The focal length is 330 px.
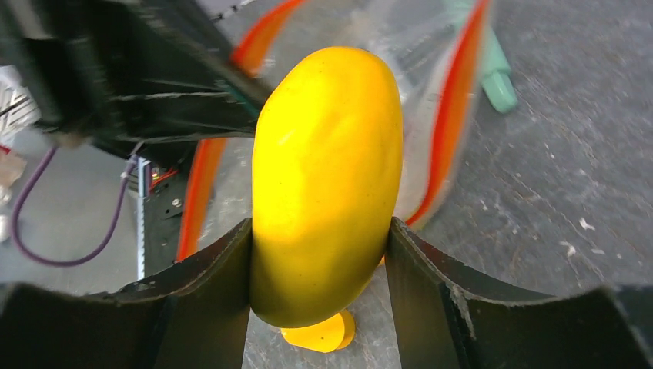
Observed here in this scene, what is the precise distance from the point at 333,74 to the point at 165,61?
77 millimetres

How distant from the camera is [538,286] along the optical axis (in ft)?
0.884

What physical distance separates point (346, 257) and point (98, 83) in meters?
0.125

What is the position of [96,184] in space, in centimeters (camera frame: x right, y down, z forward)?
(-37.0, -0.3, 53.5)

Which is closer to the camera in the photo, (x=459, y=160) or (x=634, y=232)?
(x=634, y=232)

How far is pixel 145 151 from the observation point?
0.427m

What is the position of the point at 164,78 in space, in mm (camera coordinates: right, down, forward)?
(-72, -48, 149)

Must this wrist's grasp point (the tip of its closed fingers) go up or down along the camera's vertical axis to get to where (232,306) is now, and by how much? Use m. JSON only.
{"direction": "down", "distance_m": 0.020}

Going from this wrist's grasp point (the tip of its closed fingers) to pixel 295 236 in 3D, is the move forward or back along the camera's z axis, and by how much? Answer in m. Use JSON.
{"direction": "back", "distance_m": 0.036}

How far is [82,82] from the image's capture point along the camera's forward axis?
0.473ft

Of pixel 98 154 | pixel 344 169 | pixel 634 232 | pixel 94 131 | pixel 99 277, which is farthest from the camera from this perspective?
pixel 98 154

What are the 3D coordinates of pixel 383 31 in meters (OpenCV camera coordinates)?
(0.073, -0.194, 0.417)

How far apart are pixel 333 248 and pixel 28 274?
63.0 cm

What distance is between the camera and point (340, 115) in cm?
11.7

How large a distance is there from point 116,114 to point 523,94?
1.131ft

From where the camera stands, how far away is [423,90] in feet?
1.205

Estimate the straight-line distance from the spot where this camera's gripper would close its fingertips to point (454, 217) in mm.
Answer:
205

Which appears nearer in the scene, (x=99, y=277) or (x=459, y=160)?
(x=459, y=160)

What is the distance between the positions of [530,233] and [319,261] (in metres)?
0.245

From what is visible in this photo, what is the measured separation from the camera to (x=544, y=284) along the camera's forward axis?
0.268 meters

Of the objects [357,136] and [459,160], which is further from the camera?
[459,160]

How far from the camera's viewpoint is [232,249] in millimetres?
103

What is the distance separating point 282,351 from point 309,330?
58 mm

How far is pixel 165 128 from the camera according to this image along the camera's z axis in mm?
165

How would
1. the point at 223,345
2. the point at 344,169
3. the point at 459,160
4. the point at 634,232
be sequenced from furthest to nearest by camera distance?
1. the point at 459,160
2. the point at 634,232
3. the point at 344,169
4. the point at 223,345

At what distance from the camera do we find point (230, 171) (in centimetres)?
43.5

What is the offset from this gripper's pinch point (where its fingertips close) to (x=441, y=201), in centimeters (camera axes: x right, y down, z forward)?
(11.4, -0.2, 17.1)
